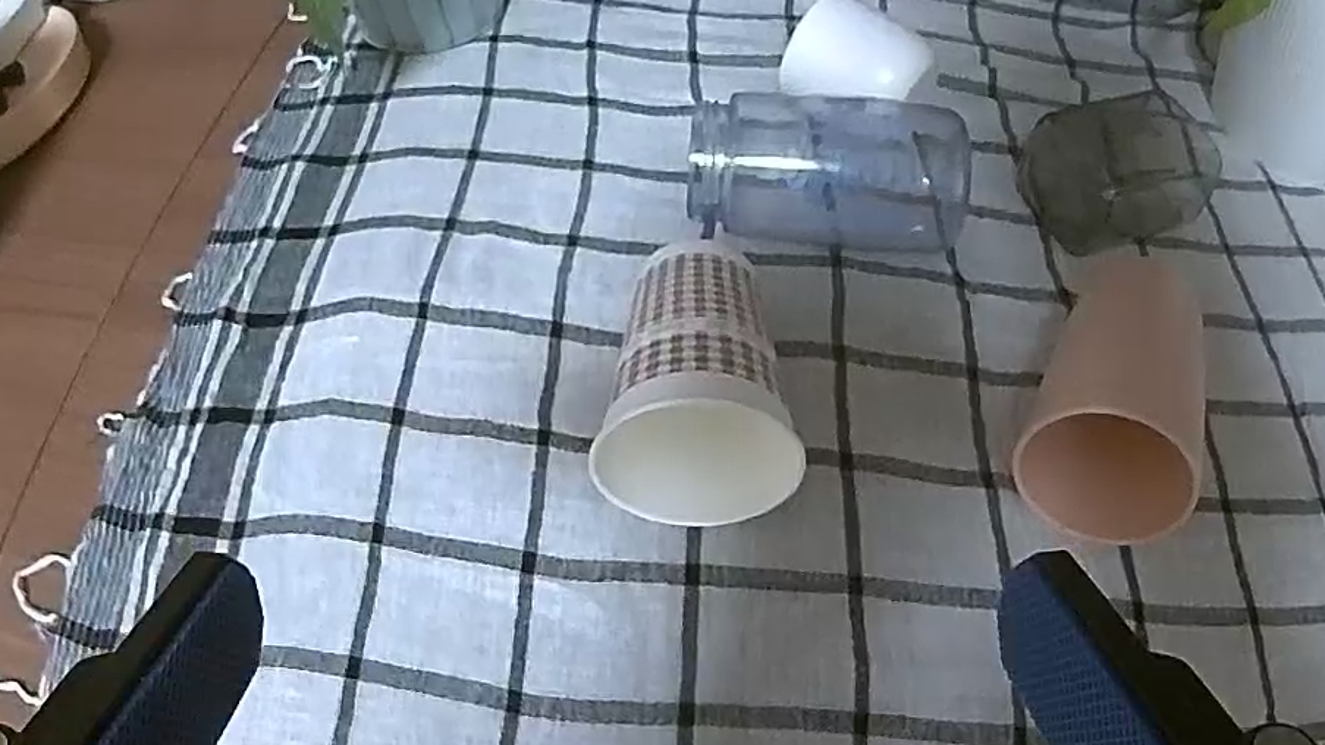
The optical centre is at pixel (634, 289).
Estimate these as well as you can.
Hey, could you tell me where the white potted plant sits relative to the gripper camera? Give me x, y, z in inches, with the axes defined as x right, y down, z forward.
(15.3, -5.4, 15.0)
